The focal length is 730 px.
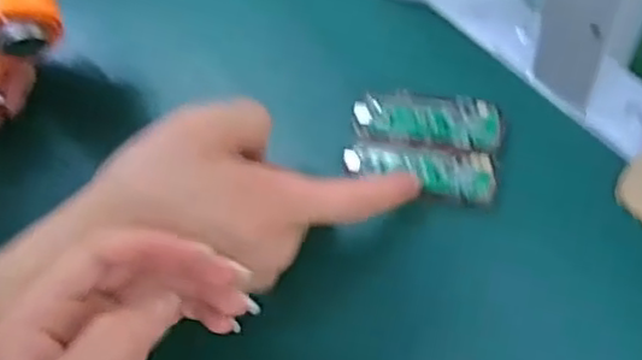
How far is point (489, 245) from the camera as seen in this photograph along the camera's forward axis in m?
0.39

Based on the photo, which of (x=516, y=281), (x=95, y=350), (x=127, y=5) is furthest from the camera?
(x=127, y=5)

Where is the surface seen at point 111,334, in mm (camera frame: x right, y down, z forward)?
(-75, 58, 292)

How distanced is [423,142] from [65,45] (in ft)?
0.86

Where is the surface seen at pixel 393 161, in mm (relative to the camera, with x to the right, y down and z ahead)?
(42, -10, 406)

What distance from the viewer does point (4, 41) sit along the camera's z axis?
38.6 centimetres

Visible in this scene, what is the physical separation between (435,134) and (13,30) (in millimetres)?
215

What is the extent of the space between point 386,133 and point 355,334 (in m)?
0.11

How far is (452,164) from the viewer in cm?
39.9

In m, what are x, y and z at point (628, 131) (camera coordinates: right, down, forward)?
(0.176, -0.028, 0.390)

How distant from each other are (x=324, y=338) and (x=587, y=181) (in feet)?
0.55

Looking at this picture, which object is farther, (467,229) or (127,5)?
(127,5)

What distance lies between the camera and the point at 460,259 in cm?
39.7

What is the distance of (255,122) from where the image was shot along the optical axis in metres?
0.36

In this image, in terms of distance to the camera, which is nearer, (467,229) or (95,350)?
(95,350)

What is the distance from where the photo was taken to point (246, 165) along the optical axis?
0.35 m

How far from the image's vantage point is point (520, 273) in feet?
1.27

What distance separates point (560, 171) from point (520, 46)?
8.4cm

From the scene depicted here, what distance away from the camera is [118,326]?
29.4cm

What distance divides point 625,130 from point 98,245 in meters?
0.28

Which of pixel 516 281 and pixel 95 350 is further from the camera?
pixel 516 281

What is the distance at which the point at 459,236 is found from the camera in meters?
0.40

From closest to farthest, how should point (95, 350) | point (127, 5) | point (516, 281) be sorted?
point (95, 350)
point (516, 281)
point (127, 5)
